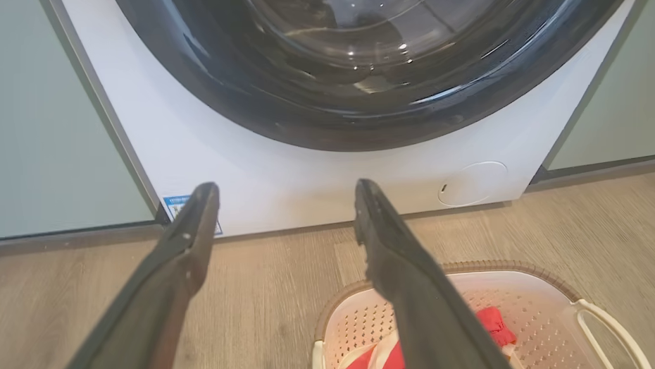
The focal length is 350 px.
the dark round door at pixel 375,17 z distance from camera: 0.356 m
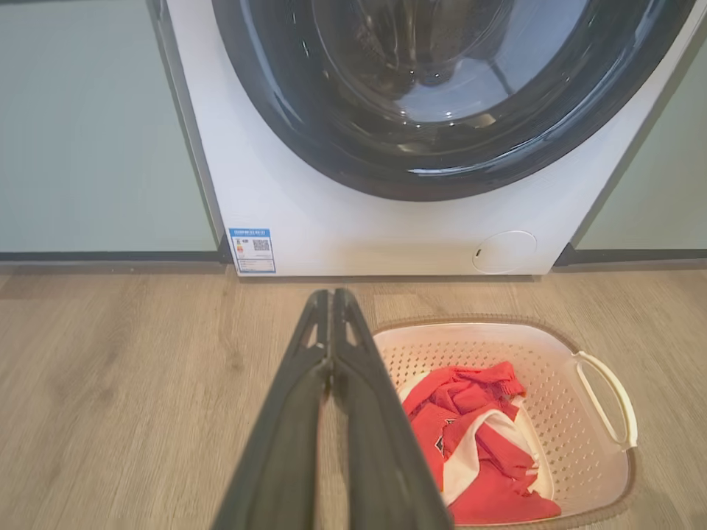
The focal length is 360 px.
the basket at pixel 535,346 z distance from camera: 0.492 m
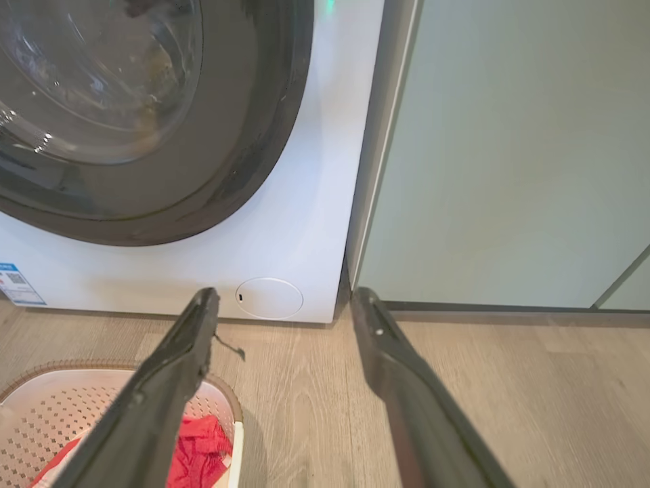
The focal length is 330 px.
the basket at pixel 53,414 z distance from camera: 0.364 m
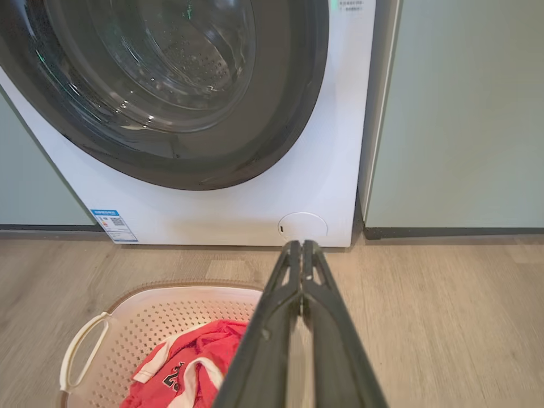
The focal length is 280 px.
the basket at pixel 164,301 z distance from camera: 0.504 m
